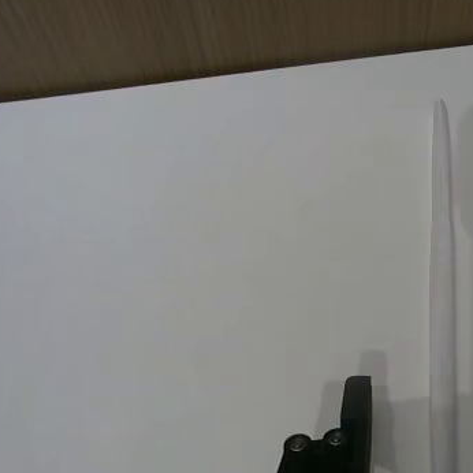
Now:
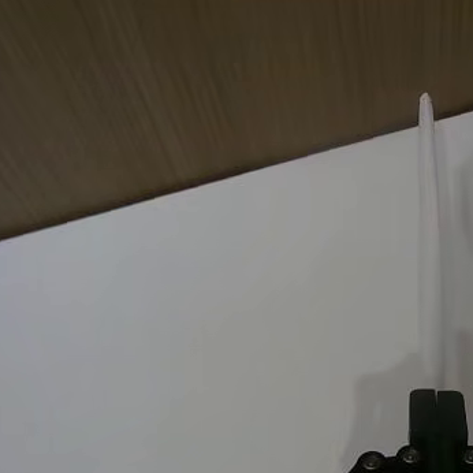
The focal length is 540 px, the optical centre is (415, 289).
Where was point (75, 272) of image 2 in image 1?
[84, 149]
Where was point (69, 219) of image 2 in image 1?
[79, 91]
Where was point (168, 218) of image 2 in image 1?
[192, 105]
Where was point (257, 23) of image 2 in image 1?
out of view
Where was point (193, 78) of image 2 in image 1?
out of view
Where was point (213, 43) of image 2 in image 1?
out of view
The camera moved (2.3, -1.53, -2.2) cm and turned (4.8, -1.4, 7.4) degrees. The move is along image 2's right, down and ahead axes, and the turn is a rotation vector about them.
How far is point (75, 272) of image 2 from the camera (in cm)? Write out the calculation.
Match in image 1: (84, 149)
Lens distortion: small
Corrected for the turn = (84, 149) rotated by (-4.8, 1.4, -7.4) degrees = (95, 239)
Parallax in y = 239 − 272 = -33 px
Pixels from centre = 239 − 289 = -50 px
Depth = (focal length × move down − pixels from centre × move ahead) ÷ parallax = (540 × (-1.53) − (-50) × (-2.2)) ÷ (-33) = (-826.2 − 110) ÷ (-33) = -936.2 ÷ (-33) = 28.4 cm
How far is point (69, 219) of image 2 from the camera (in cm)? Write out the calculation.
Match in image 1: (79, 91)
Lens distortion: too large to triangulate
Depth ≈ 30.4 cm
